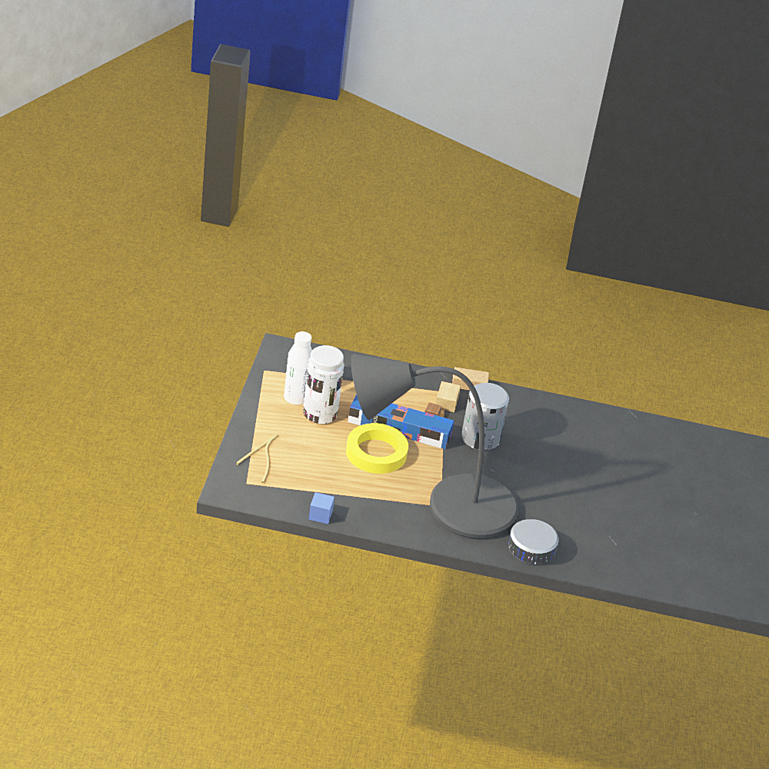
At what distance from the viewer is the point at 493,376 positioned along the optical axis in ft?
16.324

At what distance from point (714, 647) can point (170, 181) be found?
228.5cm

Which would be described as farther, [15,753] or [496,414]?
[15,753]

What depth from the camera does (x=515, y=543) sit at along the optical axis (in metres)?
3.146

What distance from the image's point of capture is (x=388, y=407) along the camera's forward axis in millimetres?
3382

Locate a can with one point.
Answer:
(533, 541)

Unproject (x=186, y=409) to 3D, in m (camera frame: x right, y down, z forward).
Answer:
(-0.517, 0.065, 4.716)

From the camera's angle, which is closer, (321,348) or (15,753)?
(321,348)

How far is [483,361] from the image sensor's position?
502.1cm

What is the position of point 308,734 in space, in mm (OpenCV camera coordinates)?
(-165, 760, 3926)

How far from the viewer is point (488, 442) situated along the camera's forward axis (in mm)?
3360

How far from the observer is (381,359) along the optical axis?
3048mm

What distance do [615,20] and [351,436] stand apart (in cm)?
245.6

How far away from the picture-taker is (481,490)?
3.262m

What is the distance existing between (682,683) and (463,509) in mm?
1195

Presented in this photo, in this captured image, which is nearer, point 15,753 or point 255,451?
point 255,451

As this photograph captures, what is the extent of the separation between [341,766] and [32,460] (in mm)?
1185

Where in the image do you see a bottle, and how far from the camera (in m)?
(297, 368), 3.362 m

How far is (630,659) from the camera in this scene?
4210mm
